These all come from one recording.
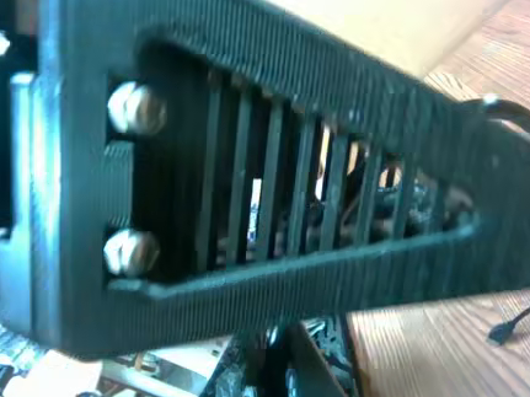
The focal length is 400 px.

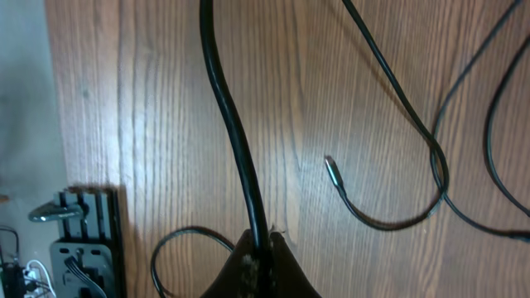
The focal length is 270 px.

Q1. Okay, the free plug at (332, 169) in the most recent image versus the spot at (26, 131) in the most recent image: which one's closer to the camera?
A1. The free plug at (332, 169) in the most recent image

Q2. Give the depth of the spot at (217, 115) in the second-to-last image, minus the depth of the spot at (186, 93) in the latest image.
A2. -21.8 cm

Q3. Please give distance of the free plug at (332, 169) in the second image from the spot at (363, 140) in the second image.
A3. 4.4 cm

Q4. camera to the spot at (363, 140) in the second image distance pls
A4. 27.9 cm

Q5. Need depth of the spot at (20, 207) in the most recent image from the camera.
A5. 107.9 cm

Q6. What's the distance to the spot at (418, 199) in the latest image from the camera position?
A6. 28.7 cm

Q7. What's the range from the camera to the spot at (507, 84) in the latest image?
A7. 26.1 cm

